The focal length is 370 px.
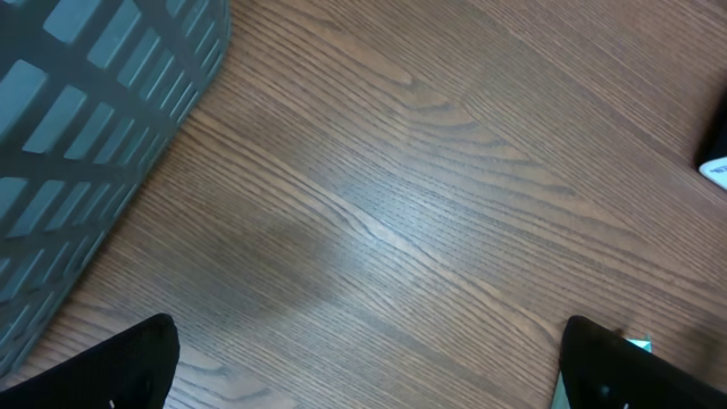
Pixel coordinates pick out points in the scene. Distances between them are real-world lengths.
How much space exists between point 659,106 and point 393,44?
273mm

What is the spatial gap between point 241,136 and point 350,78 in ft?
0.332

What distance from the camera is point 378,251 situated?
31.1cm

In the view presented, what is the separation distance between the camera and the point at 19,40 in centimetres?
9.5

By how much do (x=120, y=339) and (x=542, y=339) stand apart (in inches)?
13.78

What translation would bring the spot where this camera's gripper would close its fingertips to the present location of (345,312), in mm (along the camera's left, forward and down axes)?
(15, 211, 55)

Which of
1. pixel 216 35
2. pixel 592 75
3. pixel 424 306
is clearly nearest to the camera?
pixel 216 35

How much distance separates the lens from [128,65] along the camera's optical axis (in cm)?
14.6

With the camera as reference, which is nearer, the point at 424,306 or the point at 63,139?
the point at 63,139

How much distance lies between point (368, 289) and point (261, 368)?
0.348ft

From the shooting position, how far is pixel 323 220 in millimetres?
304

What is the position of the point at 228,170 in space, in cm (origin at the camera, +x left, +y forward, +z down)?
(10.8, 29.1, -2.8)

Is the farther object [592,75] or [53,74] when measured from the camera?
[592,75]

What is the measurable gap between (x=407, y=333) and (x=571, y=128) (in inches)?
9.53

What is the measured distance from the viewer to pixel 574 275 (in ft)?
1.126

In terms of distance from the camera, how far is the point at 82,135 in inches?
5.65

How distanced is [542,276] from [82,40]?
0.356 m

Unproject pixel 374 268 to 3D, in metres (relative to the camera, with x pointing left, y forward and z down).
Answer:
(-0.007, 0.311, 0.053)

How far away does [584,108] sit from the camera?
1.136 feet

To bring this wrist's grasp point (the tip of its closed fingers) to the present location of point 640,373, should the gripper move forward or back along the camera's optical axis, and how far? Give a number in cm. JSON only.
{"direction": "back", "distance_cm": 2.8}

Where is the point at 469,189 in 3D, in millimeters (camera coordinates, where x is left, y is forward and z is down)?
(-92, 326, -15)

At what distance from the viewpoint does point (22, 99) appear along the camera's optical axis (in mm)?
106

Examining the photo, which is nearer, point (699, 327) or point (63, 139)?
point (63, 139)

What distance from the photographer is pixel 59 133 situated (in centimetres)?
13.0

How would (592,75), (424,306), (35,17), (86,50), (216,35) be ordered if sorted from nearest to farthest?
(35,17) → (86,50) → (216,35) → (424,306) → (592,75)

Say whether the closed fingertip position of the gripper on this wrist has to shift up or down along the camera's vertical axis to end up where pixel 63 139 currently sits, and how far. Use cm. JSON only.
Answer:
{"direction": "up", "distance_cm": 5.8}

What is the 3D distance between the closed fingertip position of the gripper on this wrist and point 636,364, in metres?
0.059
